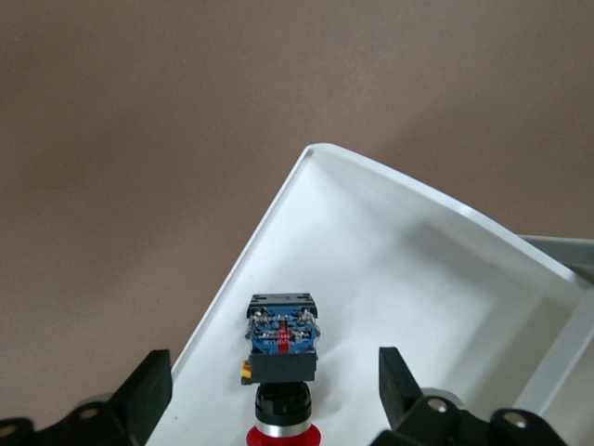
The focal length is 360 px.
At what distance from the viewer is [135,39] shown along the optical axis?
13.27 inches

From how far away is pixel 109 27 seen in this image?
1.099 feet

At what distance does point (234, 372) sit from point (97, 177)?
23.8cm

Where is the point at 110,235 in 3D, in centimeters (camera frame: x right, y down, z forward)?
(-18.1, 1.1, 34.4)

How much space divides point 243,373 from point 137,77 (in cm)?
29.0

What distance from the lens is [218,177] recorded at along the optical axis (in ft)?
1.143

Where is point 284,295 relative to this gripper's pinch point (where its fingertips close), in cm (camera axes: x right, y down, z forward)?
(0.2, -1.8, 4.8)

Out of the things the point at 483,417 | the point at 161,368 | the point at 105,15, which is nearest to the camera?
the point at 161,368

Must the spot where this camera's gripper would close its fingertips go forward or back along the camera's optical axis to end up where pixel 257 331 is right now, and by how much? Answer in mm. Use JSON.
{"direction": "forward", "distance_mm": 32}

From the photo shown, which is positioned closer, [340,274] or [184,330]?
[340,274]

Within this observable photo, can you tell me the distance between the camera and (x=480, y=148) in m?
0.361

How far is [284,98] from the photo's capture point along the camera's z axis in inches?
13.71

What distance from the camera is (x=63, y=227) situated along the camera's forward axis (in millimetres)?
341

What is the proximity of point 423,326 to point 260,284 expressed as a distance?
3.95 inches

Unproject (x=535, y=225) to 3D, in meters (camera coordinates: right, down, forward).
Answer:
(0.243, 0.001, 0.367)

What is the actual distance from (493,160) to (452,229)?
0.231 m

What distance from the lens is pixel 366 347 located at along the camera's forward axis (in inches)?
8.74

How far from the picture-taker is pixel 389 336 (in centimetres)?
21.9

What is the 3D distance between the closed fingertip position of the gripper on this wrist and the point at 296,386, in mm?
51

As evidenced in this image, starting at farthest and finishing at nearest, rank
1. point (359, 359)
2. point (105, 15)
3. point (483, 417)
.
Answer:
point (105, 15) > point (359, 359) > point (483, 417)

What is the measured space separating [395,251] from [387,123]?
0.619 feet

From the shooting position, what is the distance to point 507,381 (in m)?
0.183

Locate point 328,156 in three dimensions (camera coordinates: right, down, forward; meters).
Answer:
(0.015, -0.036, 0.192)

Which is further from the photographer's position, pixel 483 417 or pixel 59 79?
pixel 59 79

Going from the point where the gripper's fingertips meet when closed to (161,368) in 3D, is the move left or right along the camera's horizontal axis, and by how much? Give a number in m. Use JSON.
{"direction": "left", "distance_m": 0.043}

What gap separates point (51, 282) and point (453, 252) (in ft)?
1.170

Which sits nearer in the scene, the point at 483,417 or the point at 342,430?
the point at 483,417
